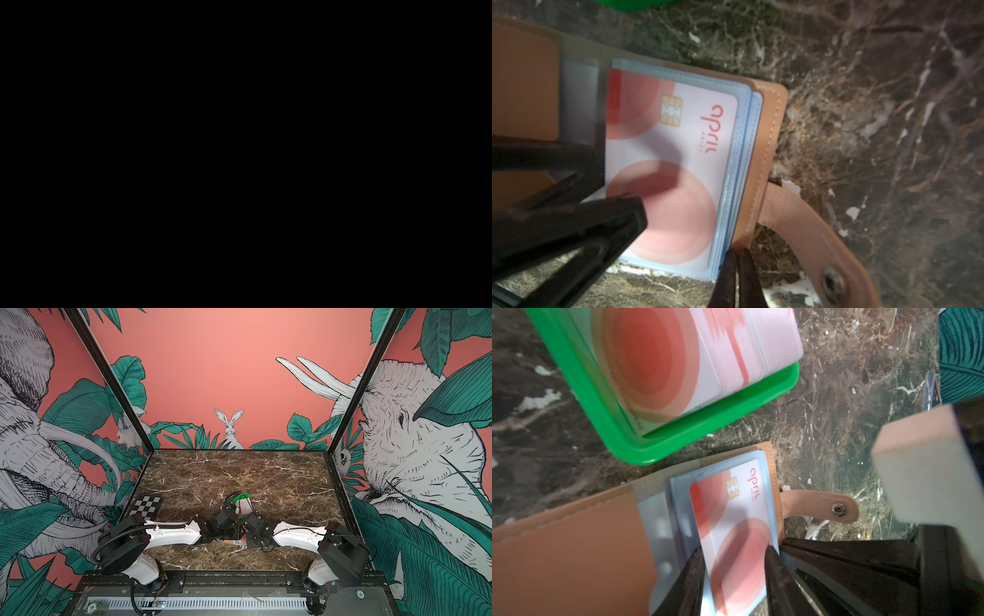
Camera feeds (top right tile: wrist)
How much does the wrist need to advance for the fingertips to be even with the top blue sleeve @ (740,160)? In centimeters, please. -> 0.5 cm
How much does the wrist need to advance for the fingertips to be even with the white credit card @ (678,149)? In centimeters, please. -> 0.8 cm
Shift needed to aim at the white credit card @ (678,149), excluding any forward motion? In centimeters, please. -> left 2.6 cm, up 5.7 cm
